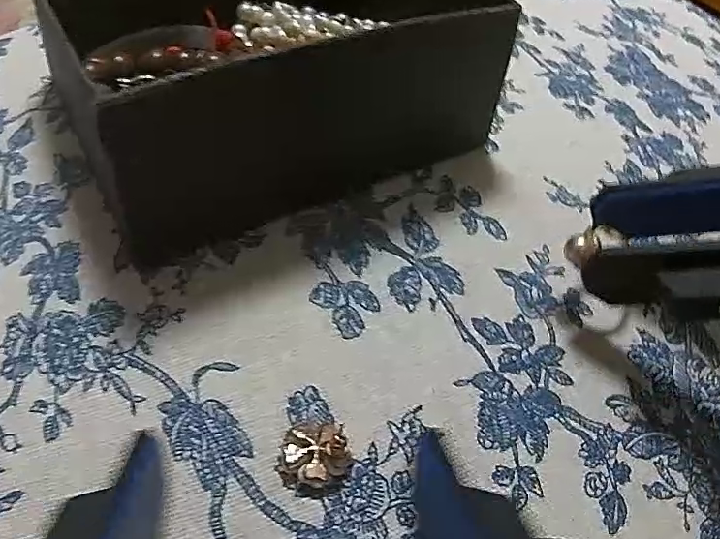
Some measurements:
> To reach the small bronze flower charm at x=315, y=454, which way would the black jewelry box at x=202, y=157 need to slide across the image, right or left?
right
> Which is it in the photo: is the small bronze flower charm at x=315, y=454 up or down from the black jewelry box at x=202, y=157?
down
